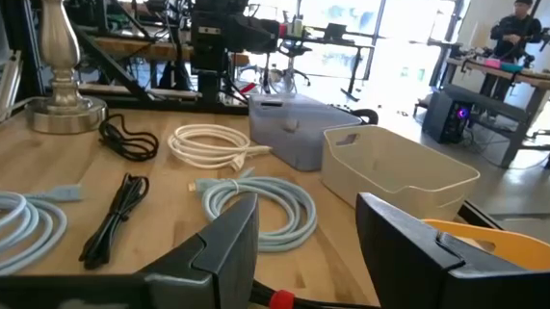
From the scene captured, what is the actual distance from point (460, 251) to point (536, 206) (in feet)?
9.726

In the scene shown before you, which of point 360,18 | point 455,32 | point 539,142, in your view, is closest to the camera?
point 539,142

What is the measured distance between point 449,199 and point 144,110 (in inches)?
24.62

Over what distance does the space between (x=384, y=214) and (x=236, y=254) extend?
1.73 inches

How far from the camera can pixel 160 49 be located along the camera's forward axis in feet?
5.356

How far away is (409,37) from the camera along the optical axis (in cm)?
431.0

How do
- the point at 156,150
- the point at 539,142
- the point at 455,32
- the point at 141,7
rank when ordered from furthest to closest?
the point at 455,32 > the point at 539,142 > the point at 141,7 > the point at 156,150

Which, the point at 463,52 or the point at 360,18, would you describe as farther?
the point at 360,18

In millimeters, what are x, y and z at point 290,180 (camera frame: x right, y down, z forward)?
(25, 41, 496)

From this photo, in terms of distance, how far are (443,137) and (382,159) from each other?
3.159 metres

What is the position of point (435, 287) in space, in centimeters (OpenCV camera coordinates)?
(3.4, 2.8, 6.4)

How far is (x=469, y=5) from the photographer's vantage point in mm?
3665

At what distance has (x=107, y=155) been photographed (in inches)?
19.64

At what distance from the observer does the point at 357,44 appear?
14.103ft

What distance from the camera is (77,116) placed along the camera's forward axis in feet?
1.818

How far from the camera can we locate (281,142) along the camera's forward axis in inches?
21.88

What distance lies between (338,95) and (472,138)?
169.8 centimetres

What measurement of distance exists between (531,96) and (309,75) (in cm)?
283.0

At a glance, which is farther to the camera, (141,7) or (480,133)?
(480,133)

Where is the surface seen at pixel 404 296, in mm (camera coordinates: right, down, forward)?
(32, 36, 77)

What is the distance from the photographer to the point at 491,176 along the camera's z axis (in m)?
2.690

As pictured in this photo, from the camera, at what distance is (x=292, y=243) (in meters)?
0.348

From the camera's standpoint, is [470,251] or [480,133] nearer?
[470,251]
